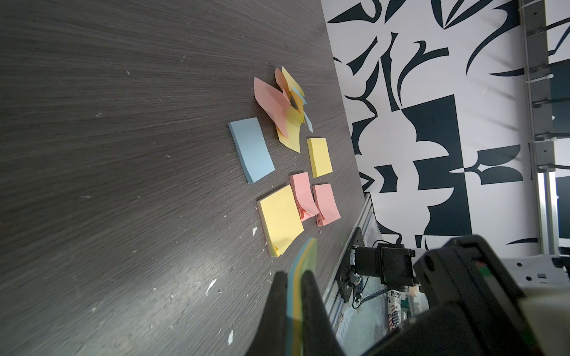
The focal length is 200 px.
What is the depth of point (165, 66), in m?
0.190
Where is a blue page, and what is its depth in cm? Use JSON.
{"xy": [256, 161], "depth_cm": 26.9}
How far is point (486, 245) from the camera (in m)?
0.099
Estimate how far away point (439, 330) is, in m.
0.084
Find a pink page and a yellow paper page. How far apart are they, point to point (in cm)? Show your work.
Pink page: at (307, 208), depth ≈ 35.6 cm
Yellow paper page: at (321, 166), depth ≈ 43.3 cm
Difference in the image plane ≈ 8.1 cm
Depth difference = 43.3 − 35.6 = 7.7 cm
Straight-line distance = √(difference in the image plane² + depth difference²) = √(8.1² + 7.7²) = 11.2 cm
